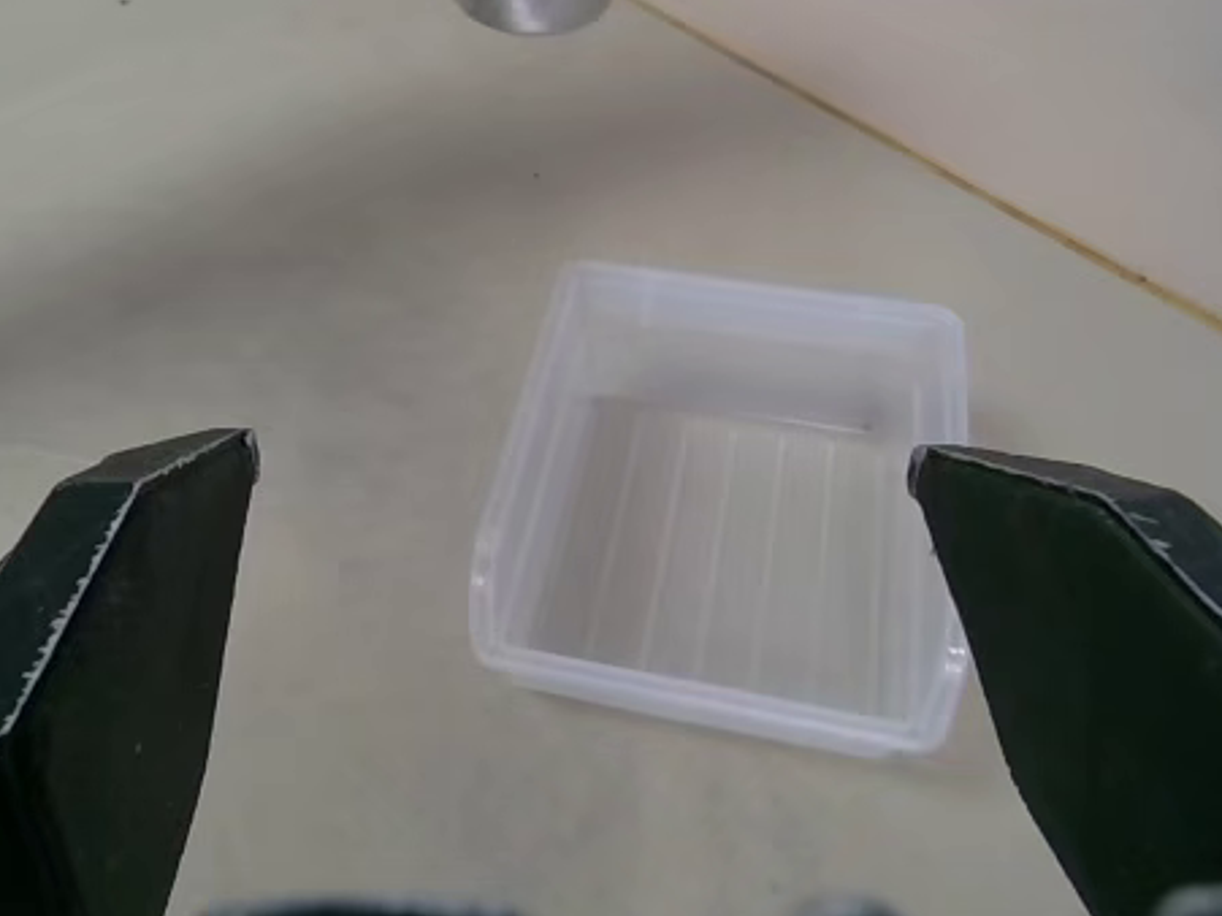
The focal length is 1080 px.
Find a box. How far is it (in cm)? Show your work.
Pixel: (732, 518)
Edges: (702, 725), (768, 286)
Size in pixels = √((768 - 702)² + (725 - 286)²) = 444 px
Real size ≈ 10.9 cm
Distance from the camera = focal length × real size / size in pixels = 1080 × 10.9 / 444 = 26.5 cm
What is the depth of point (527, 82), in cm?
39.7
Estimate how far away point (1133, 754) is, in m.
0.07
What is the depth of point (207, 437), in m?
0.10
